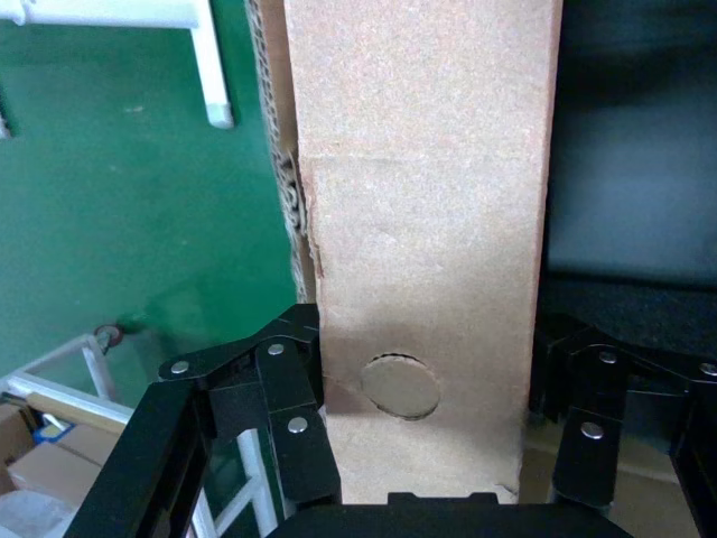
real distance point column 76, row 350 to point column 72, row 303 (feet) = 1.3
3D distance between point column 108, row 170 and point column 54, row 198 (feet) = 1.2
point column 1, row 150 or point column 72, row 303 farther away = point column 72, row 303
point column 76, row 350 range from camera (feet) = 5.9
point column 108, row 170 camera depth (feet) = 5.2
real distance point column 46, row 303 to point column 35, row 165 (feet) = 2.4
